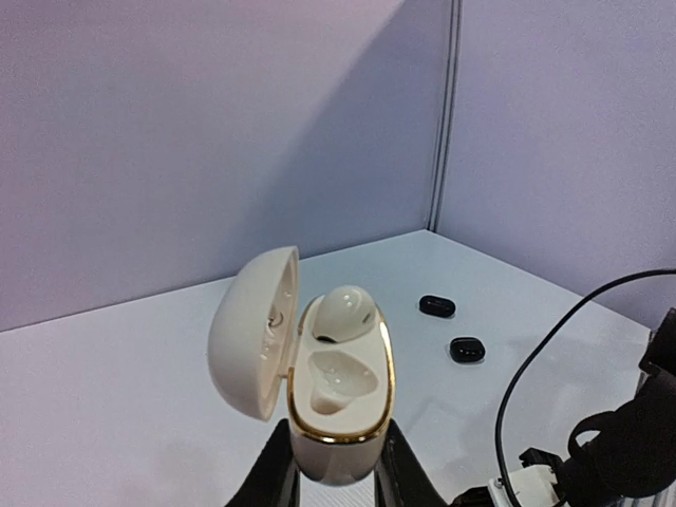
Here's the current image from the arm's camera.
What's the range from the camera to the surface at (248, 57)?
~57.1 cm

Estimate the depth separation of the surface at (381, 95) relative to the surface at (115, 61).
~37.0 cm

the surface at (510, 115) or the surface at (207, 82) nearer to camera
the surface at (207, 82)

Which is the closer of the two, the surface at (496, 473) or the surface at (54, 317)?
the surface at (496, 473)

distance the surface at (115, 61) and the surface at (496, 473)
~75.2 cm

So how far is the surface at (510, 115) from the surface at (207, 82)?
~73.4 cm

